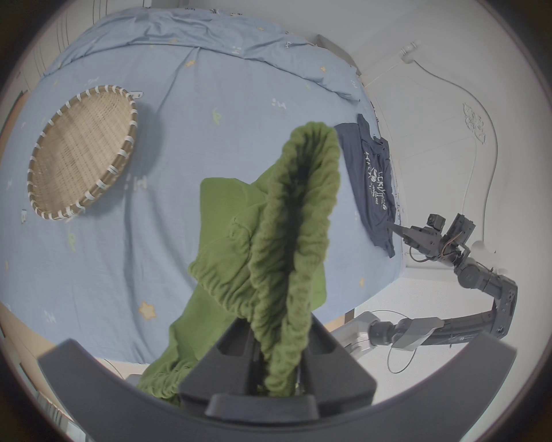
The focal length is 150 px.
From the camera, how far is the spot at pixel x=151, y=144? 9 inches
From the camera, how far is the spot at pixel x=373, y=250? 20 inches
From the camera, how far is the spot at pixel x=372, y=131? 26 inches
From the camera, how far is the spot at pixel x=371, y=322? 16 inches
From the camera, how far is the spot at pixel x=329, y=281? 16 inches
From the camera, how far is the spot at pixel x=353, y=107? 24 inches
